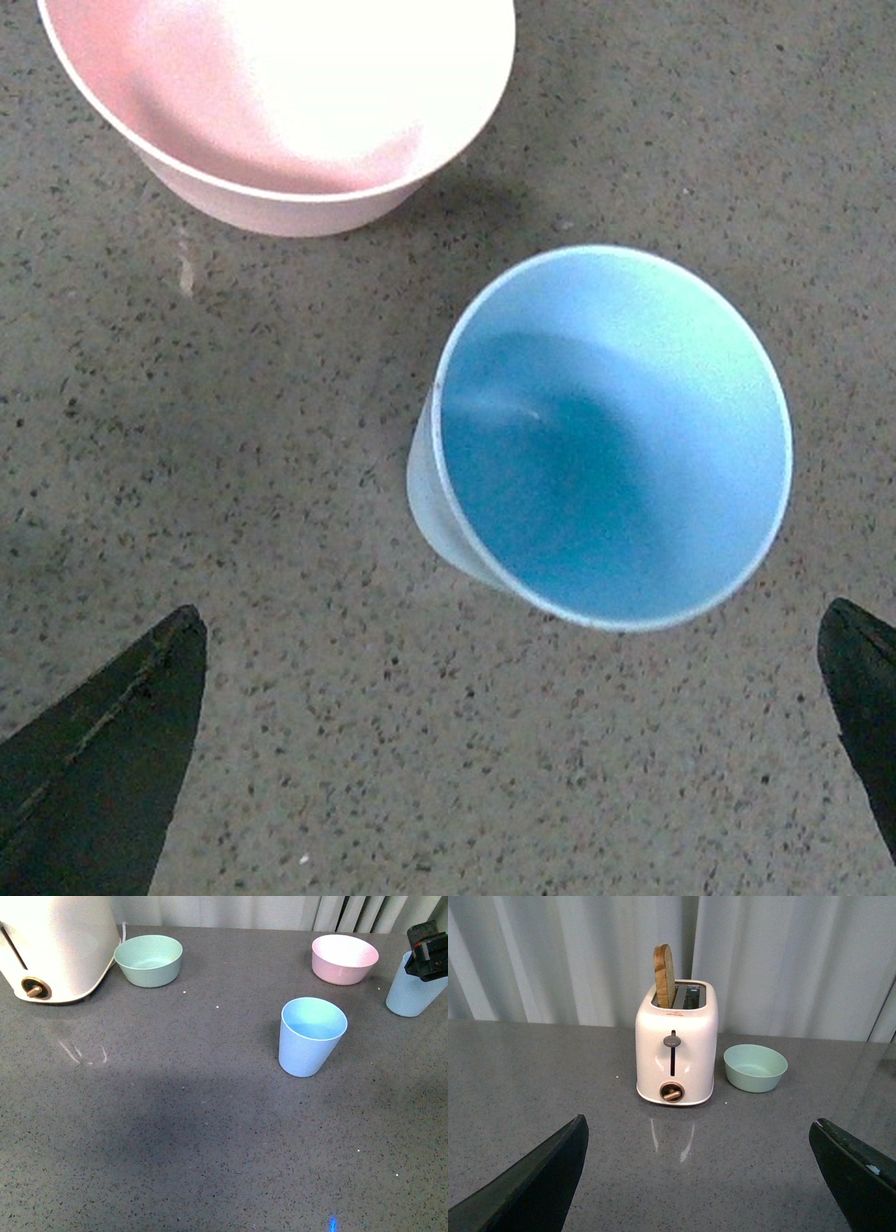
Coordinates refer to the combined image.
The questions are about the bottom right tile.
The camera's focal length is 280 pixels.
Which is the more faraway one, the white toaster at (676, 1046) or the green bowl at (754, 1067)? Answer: the green bowl
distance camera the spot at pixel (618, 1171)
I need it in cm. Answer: 36.4 centimeters
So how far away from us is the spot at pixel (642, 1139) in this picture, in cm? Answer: 41.5 centimeters
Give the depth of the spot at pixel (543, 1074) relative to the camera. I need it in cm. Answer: 56.2 centimeters
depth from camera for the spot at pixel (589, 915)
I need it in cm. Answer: 60.6 centimeters
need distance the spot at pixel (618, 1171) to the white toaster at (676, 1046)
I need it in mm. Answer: 182 millimeters
